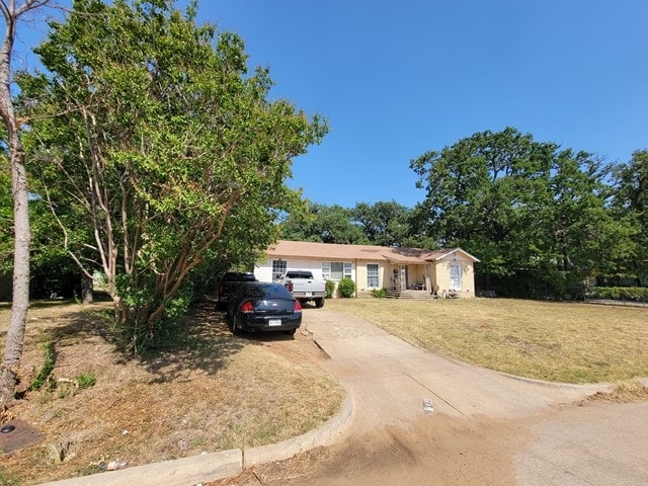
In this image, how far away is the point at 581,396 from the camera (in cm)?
541

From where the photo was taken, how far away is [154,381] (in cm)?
490

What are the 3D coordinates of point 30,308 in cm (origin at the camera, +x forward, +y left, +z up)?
(1150, 1049, -234)

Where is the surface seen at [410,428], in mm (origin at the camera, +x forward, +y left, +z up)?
(4191, -1129, -2424)

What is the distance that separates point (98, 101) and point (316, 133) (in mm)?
3831

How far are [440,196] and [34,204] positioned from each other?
2716 cm

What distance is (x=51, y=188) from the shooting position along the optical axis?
6273 mm

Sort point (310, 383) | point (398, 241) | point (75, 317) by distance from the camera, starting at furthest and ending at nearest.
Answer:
point (398, 241), point (75, 317), point (310, 383)

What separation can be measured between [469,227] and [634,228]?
1133 cm

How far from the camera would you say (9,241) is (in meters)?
11.0

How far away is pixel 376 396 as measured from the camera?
5184mm

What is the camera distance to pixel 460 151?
28.9m

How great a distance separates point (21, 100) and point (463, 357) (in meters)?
9.69

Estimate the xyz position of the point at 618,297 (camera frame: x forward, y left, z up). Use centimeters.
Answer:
(2250, -2060, -379)

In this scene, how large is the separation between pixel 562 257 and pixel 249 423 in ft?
92.7

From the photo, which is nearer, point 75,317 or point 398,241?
point 75,317

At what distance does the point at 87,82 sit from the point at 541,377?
31.1 feet

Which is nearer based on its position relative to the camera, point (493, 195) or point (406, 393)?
point (406, 393)

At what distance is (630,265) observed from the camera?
82.8 ft

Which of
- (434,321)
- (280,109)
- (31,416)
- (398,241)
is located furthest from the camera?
(398,241)

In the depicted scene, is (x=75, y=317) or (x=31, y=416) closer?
(x=31, y=416)

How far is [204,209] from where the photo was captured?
15.0ft

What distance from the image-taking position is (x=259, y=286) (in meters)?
9.17
